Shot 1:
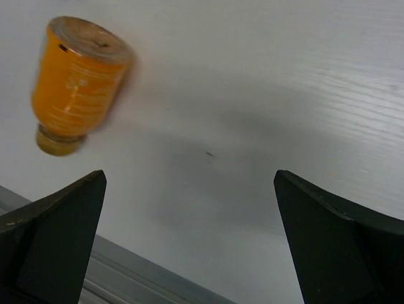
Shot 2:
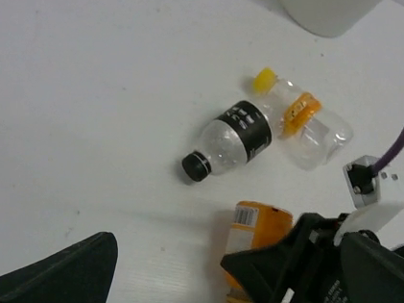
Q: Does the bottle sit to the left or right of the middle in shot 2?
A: right
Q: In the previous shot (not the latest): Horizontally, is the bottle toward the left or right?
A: left
